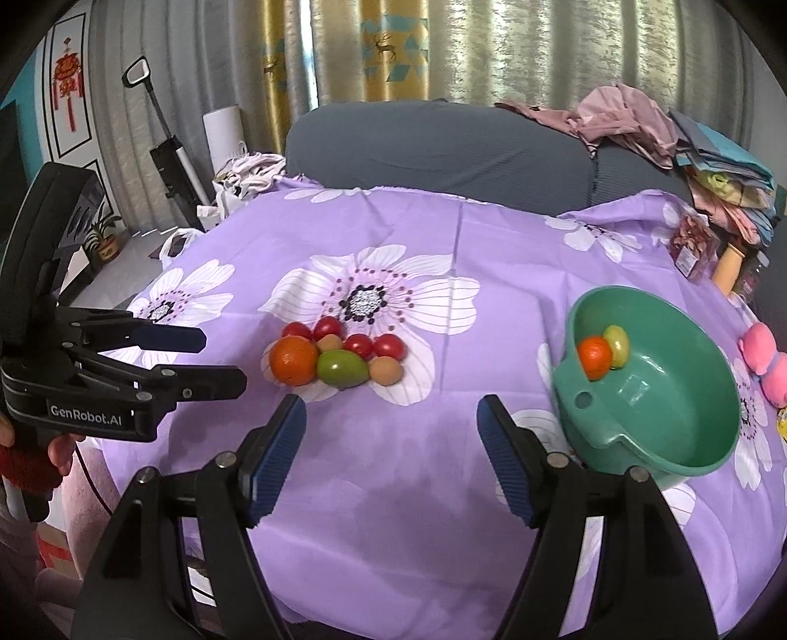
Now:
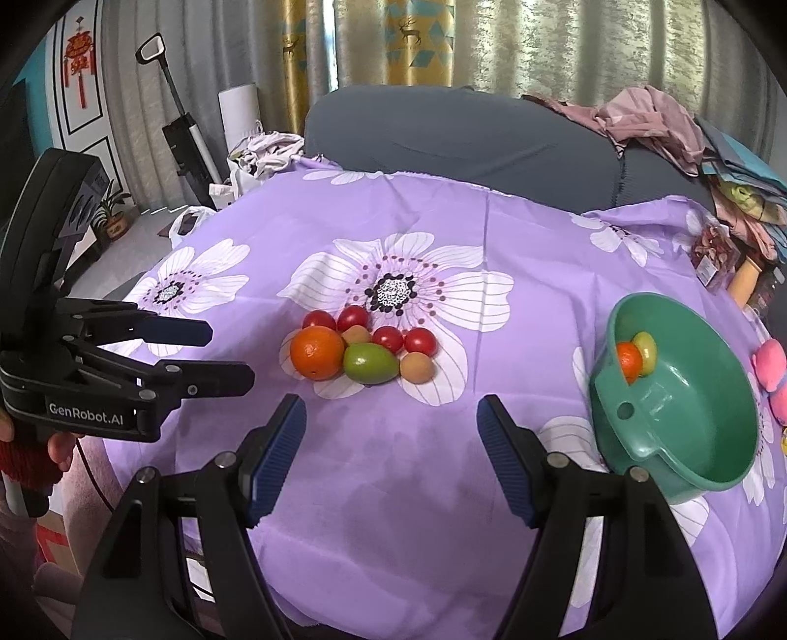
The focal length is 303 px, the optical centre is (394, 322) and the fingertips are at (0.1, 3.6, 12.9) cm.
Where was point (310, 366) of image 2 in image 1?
[287, 372]
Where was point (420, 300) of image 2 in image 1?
[390, 308]
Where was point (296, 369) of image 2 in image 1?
[276, 377]
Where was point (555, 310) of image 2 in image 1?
[521, 310]
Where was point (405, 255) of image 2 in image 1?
[376, 267]
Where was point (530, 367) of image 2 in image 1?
[496, 365]
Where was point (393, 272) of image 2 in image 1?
[365, 284]
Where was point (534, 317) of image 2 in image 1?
[500, 318]
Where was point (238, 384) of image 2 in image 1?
[232, 388]
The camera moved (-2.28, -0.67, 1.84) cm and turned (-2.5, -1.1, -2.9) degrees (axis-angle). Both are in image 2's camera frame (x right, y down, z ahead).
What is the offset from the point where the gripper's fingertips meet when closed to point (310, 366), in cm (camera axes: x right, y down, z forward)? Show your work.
In image 1: (287, 372)
Lens distortion: too large to triangulate
Depth ~ 23.0 cm
Right of the camera ~ -6.7 cm
Down from the camera ~ 3.4 cm
Offset = (right, down, depth) - fingertips = (-6.7, 3.4, 23.0) - (0.1, 3.6, 12.9) = (-6.8, -0.2, 10.1) cm
Would the fingertips close on that exact spot? no
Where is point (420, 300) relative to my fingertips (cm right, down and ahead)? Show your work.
In image 1: (390, 308)
Lens distortion: small
With the camera's turn undone = (390, 308) rotated by (2.5, 1.1, 2.9) degrees = (397, 295)
Parallax in x = 397 - 420 = -23 px
Pixels from centre = 397 - 394 = 3 px
Depth = (focal length * move right - pixels from centre * move ahead) / parallax = (303 * (-2.28) - 3 * 1.84) / (-23) = (-690.84 - 5.52) / (-23) = -696.36 / (-23) = 30.3 cm
Right of the camera = (x - centre x) * depth / focal length = (420 - 394) * 30.3 / 303 = 2.6 cm
Down from the camera = (y - centre y) * depth / focal length = (300 - 322) * 30.3 / 303 = -2.2 cm
Offset = (right, down, depth) - fingertips = (2.6, -2.2, 30.3) - (0.1, 3.6, 12.9) = (2.5, -5.8, 17.4) cm
Would the fingertips close on that exact spot? no
